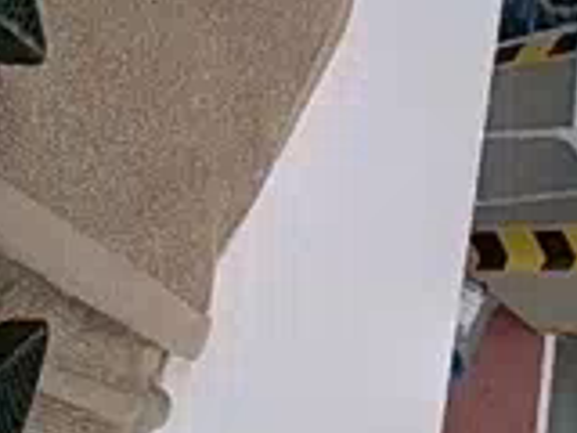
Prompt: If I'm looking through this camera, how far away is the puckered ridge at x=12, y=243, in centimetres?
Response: 20.0

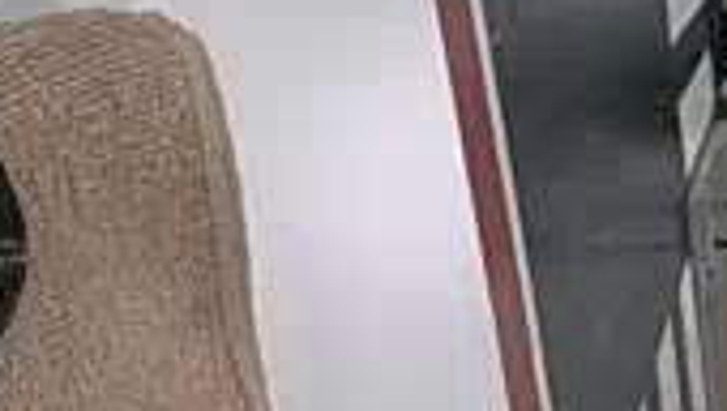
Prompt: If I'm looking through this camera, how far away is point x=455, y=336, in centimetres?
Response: 43.9

